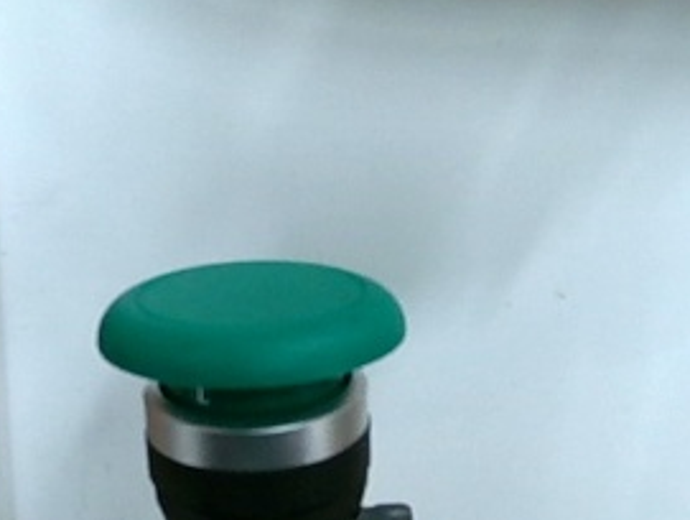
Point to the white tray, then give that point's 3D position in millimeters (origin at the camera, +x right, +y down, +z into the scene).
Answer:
(665, 286), at (81, 7, 249)

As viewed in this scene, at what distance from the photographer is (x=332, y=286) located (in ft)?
0.441

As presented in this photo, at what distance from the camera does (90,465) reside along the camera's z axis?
9.32 inches

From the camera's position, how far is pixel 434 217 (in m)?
0.237

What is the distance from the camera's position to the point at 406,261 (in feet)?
0.786

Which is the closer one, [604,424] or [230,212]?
[230,212]

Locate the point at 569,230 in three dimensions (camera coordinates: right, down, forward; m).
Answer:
(0.055, -0.007, 0.242)

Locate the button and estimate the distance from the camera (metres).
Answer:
(250, 330), 0.119 metres

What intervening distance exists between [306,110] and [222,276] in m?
0.093

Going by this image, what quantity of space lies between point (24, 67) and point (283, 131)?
57 millimetres

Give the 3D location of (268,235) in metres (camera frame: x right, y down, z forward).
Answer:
(-0.018, -0.005, 0.232)

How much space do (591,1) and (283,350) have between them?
14.2 centimetres

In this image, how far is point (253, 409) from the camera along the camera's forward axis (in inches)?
4.77

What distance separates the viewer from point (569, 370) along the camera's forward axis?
253 mm

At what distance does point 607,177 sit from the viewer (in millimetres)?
239

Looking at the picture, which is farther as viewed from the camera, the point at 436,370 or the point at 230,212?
the point at 436,370

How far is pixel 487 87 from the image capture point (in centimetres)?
22.9

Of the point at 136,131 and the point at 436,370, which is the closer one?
the point at 136,131
